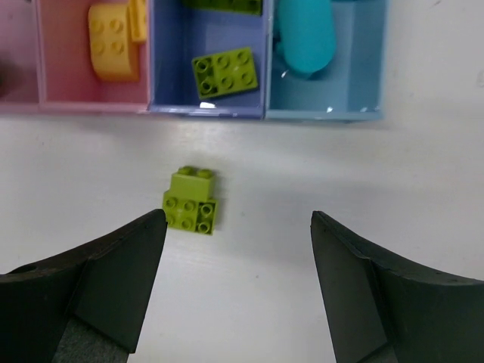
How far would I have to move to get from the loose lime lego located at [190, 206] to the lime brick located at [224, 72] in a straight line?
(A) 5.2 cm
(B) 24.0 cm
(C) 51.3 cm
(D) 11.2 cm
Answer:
(D)
